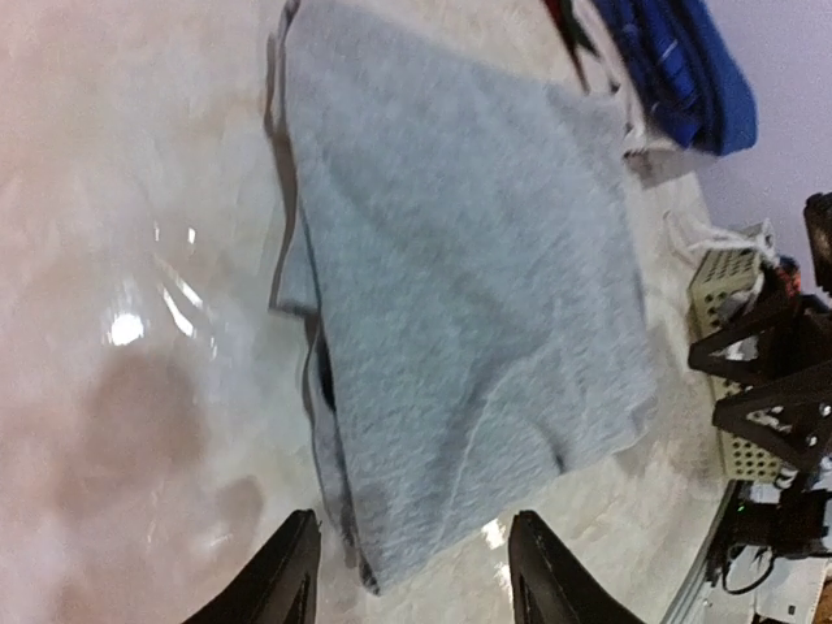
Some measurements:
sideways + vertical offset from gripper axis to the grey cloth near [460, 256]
1.9 centimetres right; 2.8 centimetres up
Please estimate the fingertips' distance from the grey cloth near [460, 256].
about 11.8 centimetres
